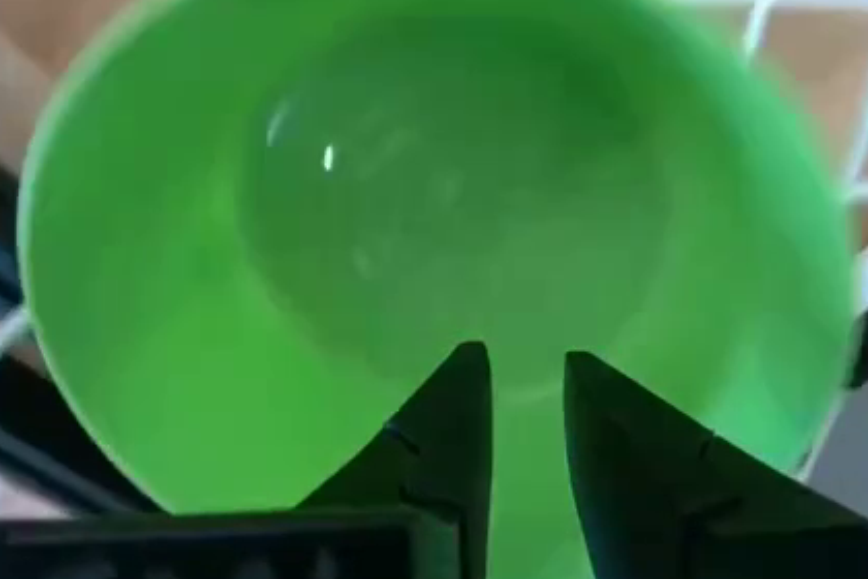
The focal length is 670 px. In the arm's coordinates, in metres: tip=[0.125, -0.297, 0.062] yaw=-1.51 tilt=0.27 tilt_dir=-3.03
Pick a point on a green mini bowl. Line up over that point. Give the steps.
Green mini bowl: pixel (422, 255)
Spot straight below the gripper: (516, 243)
Offset right in the image ≈ -0.020 m
Offset up in the image ≈ -0.005 m
Image right, in the arm's axes = (cos(yaw), sin(yaw)) = (cos(-1.51), sin(-1.51)) = (0.061, -0.998)
Image up, in the arm's axes = (-sin(yaw), cos(yaw)) = (0.998, 0.061)
Move = offset right × image right + offset up × image up = -0.020 × (0.061, -0.998) + (-0.005) × (0.998, 0.061) = (-0.006, 0.020) m
Goal = tip + move = (0.125, -0.297) + (-0.006, 0.020) = (0.119, -0.277) m
Distance to move = √((-0.006)² + 0.020²) = 0.021 m
Already lined up (within 0.02 m)? 0.021 ≥ 0.02, so no
